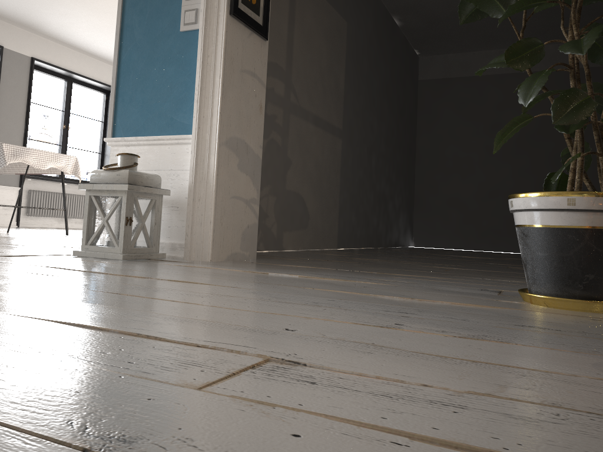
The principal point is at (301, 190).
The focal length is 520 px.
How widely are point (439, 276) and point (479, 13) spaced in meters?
1.04

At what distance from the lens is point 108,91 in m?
9.75

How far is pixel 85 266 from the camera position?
1.77 m

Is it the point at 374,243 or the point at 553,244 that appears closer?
the point at 553,244

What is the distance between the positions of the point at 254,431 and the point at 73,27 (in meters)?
8.45

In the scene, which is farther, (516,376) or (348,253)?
(348,253)

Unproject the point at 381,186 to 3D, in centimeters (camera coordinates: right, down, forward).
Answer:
(98, -5, 642)

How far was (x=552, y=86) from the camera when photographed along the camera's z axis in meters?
7.40

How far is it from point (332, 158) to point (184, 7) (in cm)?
256

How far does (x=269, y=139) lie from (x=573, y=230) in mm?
2702

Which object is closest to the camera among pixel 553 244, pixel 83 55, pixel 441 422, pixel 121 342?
pixel 441 422

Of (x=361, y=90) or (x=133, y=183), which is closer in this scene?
(x=133, y=183)

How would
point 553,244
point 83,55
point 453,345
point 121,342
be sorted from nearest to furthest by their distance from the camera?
point 121,342 < point 453,345 < point 553,244 < point 83,55

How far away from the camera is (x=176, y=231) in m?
2.51

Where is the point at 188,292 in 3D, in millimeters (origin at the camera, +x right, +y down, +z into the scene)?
(-275, 248, 1264)

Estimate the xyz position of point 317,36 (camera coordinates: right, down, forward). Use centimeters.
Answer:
(14, -135, 456)

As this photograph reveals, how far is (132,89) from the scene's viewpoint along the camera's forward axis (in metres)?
2.71

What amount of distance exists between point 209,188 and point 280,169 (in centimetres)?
157

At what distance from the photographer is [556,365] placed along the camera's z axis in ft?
2.32

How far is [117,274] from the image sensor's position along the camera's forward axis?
1.60 m

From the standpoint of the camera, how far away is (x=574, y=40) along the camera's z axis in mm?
1263

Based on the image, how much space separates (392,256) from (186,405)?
140 inches

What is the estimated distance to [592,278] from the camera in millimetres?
1294
